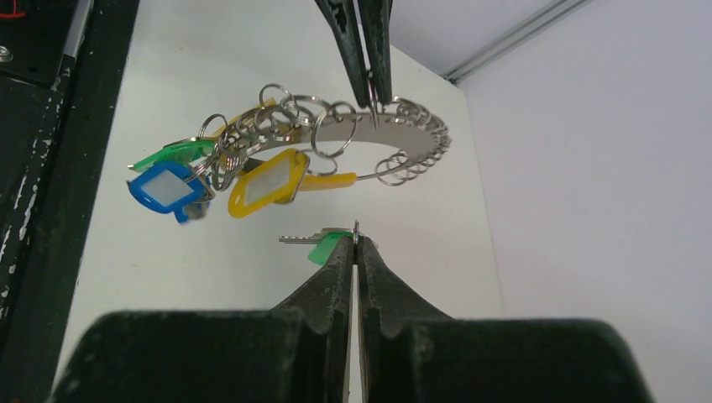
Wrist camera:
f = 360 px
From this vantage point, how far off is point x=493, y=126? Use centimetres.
The depth is 83.4 centimetres.
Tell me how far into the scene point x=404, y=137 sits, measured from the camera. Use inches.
I'd estimate 6.6 inches.
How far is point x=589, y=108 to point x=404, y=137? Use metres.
0.676 metres or so.
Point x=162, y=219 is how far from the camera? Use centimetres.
Its depth is about 36.0 centimetres.
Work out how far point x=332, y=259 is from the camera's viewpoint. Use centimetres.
Point x=332, y=259 sits about 11.3 centimetres away.
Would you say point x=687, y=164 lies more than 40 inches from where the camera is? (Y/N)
N
